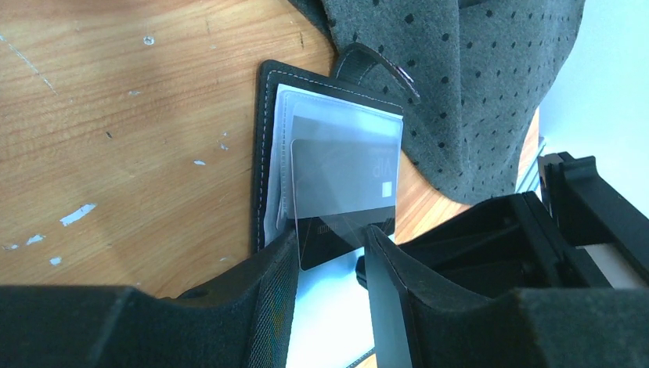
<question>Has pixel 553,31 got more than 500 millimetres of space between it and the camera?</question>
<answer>Nope</answer>
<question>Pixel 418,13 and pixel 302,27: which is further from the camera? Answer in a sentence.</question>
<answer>My answer is pixel 418,13.</answer>
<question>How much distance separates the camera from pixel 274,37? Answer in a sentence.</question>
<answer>The depth is 136 millimetres.</answer>
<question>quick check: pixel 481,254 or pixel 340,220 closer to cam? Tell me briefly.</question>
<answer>Pixel 481,254, by the look of it.</answer>
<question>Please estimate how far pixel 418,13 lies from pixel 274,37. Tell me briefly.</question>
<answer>roughly 83 millimetres</answer>
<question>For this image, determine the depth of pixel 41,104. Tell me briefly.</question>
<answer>86 millimetres from the camera.</answer>
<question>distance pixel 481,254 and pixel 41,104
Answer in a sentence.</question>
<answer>It comes to 148 millimetres.</answer>
